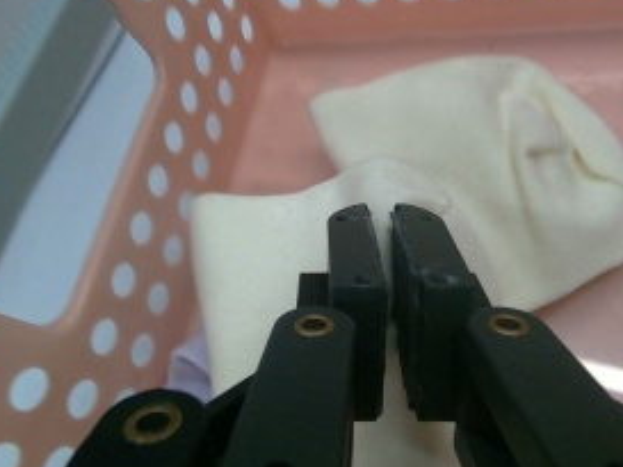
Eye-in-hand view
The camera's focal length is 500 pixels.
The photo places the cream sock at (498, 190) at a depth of 13cm.
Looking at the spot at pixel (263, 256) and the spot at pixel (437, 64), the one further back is the spot at pixel (437, 64).
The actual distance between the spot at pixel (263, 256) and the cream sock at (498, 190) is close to 6cm.
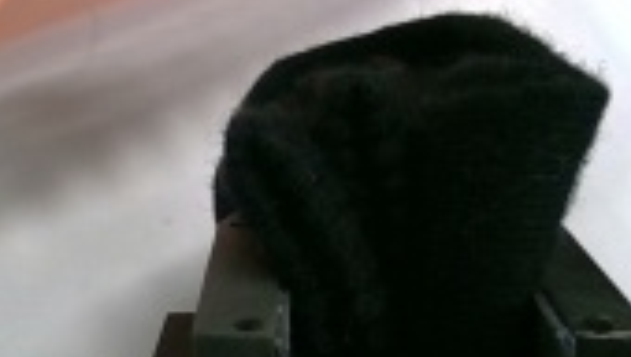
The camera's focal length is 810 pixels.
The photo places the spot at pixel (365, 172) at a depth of 9cm.
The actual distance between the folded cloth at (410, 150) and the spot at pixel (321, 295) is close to 2cm.
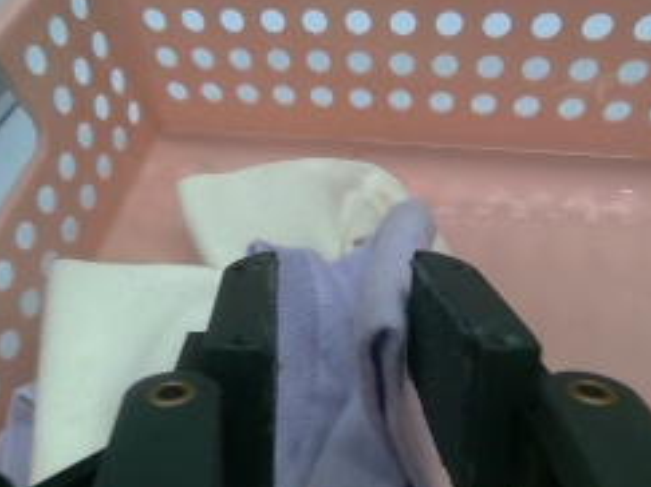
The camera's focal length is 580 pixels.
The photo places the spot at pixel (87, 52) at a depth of 20cm.
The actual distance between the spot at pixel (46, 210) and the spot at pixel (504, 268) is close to 15cm.
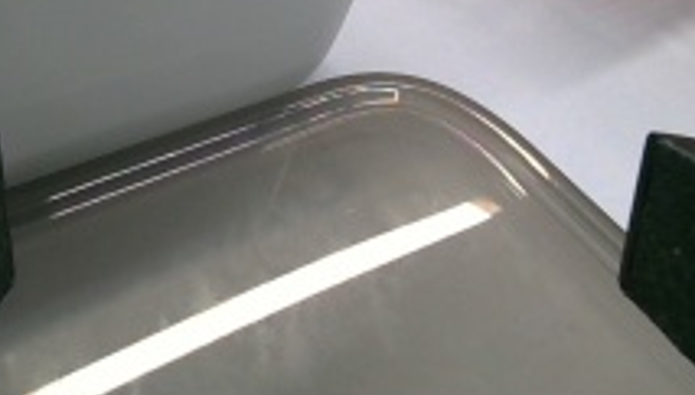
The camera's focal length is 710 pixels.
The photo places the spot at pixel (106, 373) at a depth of 12cm.
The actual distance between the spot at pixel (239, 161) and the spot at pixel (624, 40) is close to 15cm.
